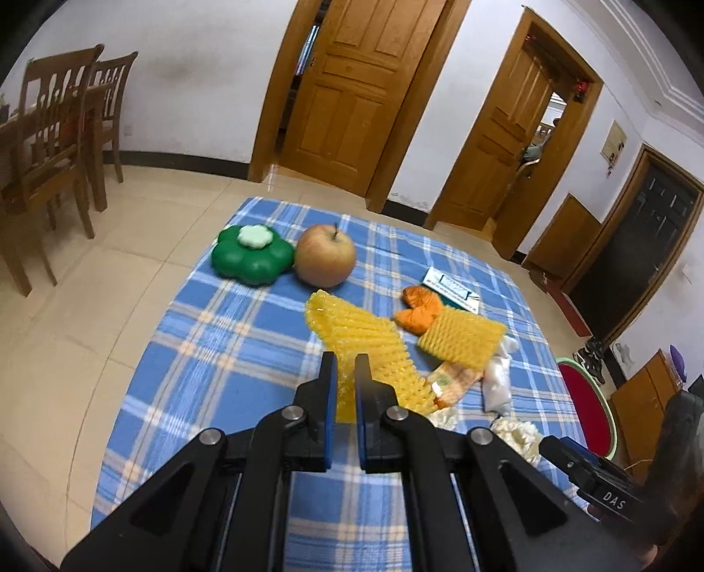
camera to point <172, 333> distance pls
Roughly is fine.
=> About 0.20 m
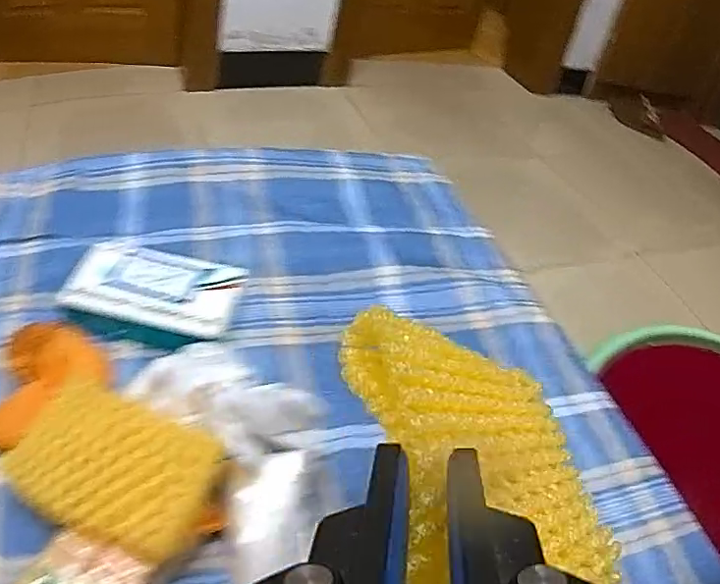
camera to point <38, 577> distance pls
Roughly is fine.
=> About 0.18 m
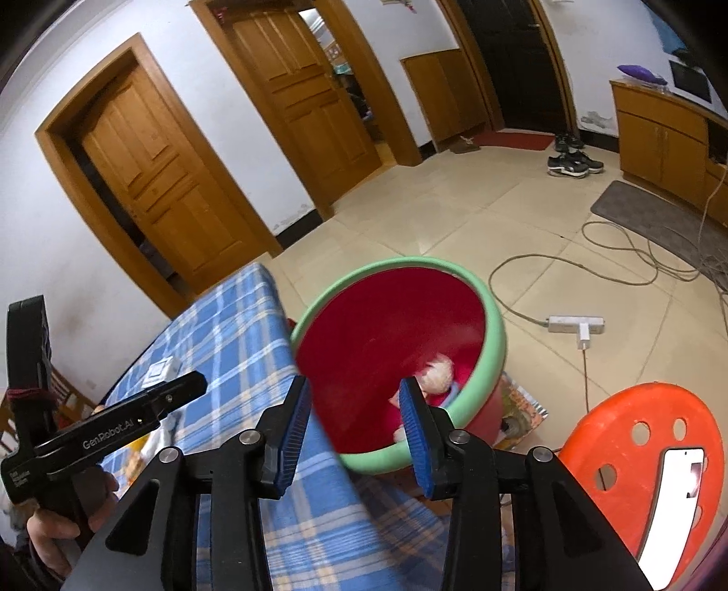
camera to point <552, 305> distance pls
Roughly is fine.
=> About 0.75 m
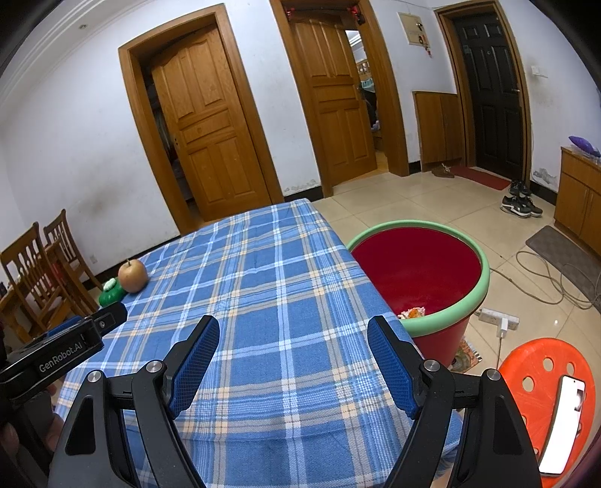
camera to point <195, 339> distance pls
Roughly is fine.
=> About 0.09 m
